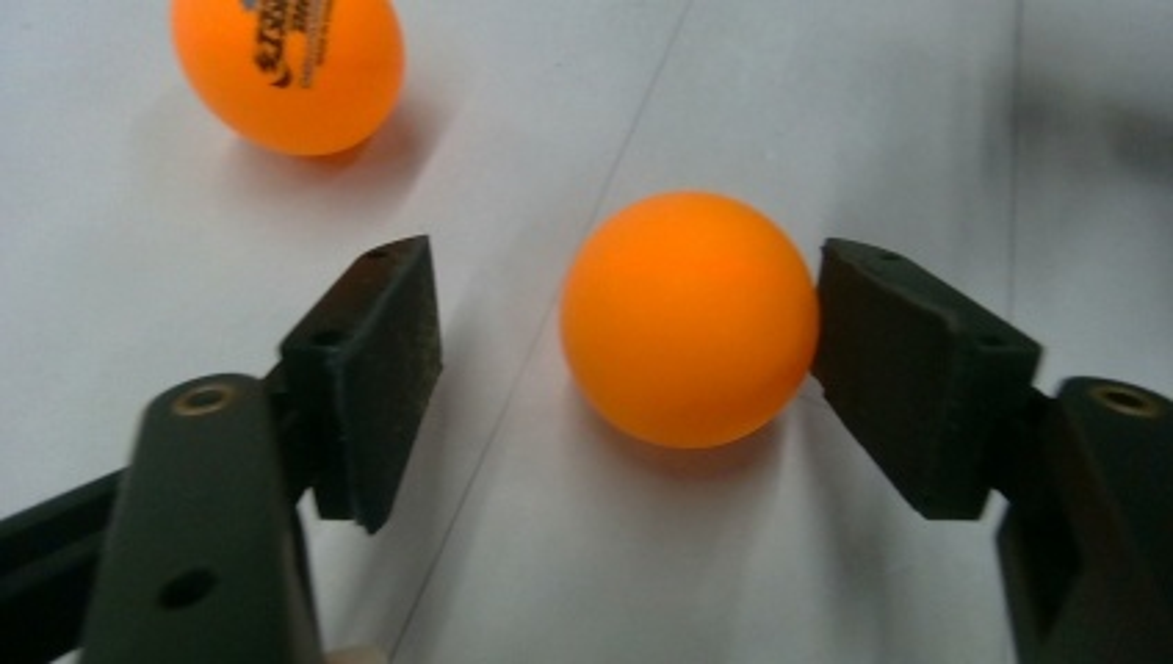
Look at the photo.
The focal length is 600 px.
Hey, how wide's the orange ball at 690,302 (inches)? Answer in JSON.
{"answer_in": 1.4}

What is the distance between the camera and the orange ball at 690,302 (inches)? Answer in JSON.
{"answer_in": 3.1}

